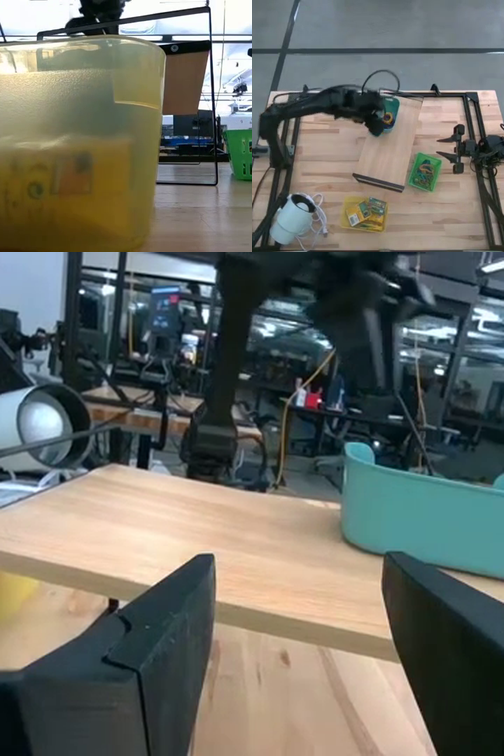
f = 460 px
How far away does the teal bin near (458, 525) sit from the point where this was shot, in cm? Roughly is fine. Digits only.
29
What distance is pixel (67, 458) from the camera at, in cm? Roughly is fine. Digits only.
62
Distance of pixel (29, 625) from camera < 70 cm?
Yes.
The teal bin near (458, 525) from pixel (29, 403), distance, in cm? Roughly is fine. Digits only.
52
So which is further, pixel (277, 664) or pixel (29, 403)?
pixel (29, 403)
I'm trying to figure out if pixel (158, 316) or pixel (222, 329) is closer to the camera. Which?
pixel (222, 329)
Tell me the distance between pixel (277, 664) and pixel (222, 329). In cm, please. Roughly is fine. Digits only.
45
